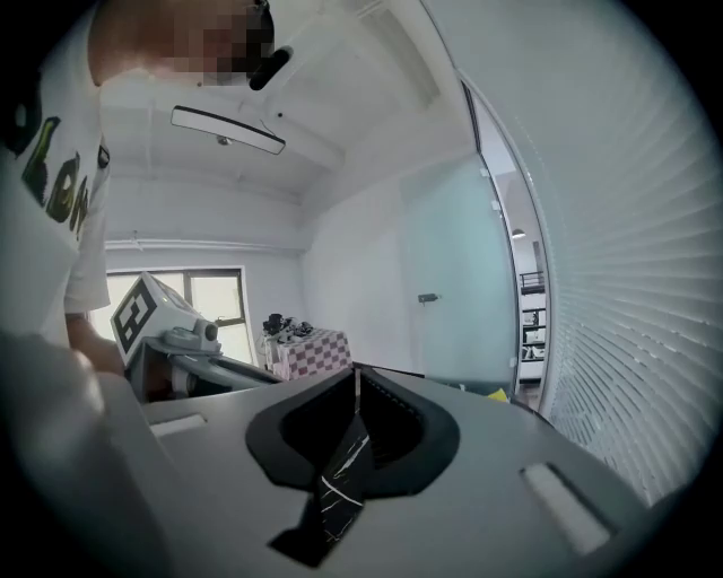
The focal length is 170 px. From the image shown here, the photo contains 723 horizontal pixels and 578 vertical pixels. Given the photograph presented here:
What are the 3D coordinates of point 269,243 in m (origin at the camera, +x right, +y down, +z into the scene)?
(-1.494, -0.659, 2.507)

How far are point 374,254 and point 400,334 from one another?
102.6cm

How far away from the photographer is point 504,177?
1289 millimetres

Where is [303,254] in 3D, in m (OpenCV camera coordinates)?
(-1.120, -0.564, 3.117)

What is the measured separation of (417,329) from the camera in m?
1.780

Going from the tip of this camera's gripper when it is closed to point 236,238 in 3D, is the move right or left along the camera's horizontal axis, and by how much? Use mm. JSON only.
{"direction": "left", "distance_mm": 1775}

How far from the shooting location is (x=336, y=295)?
2589mm

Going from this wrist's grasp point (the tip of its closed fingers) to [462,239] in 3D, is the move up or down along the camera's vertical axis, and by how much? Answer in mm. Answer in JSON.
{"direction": "up", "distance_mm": 473}

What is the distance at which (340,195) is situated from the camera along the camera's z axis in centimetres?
247.8

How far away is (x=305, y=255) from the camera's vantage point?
10.051ft

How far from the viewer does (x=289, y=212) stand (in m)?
2.989

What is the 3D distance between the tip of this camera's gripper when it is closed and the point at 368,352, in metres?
2.296

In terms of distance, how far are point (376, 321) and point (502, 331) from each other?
4.550ft

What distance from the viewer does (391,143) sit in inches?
74.30

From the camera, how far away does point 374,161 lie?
2.070m

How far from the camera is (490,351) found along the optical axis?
1.308 meters

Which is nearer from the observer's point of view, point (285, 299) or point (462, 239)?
point (462, 239)

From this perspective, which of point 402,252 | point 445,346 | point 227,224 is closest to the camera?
point 445,346

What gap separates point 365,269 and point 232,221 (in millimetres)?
2189

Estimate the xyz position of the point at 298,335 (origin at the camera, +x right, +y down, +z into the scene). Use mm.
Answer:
(-648, 531, 1642)

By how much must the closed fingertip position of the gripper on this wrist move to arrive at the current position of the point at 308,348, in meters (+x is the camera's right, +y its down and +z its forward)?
(-0.460, 0.513, 1.300)

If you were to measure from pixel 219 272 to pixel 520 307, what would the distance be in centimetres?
390.6

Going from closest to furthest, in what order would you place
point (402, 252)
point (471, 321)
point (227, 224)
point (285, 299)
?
point (471, 321), point (402, 252), point (227, 224), point (285, 299)

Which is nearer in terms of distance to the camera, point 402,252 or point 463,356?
point 463,356

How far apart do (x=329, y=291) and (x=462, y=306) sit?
1912 mm

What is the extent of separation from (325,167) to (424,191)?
168.9cm

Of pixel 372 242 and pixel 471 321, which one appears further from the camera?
pixel 372 242
